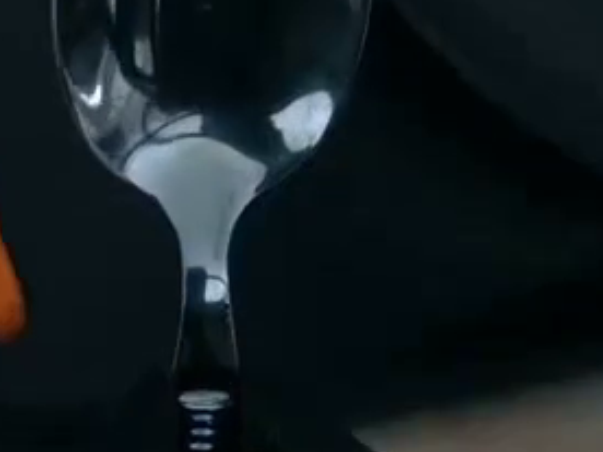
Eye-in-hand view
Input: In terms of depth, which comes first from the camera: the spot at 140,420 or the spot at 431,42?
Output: the spot at 140,420
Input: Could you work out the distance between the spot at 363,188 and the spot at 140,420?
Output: about 11.0 centimetres
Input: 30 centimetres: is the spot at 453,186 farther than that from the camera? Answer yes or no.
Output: no
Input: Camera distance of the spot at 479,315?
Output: about 18.2 centimetres
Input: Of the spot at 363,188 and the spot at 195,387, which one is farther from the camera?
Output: the spot at 363,188
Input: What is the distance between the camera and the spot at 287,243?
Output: about 18.2 centimetres
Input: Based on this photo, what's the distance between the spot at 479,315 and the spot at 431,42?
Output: about 6.6 centimetres
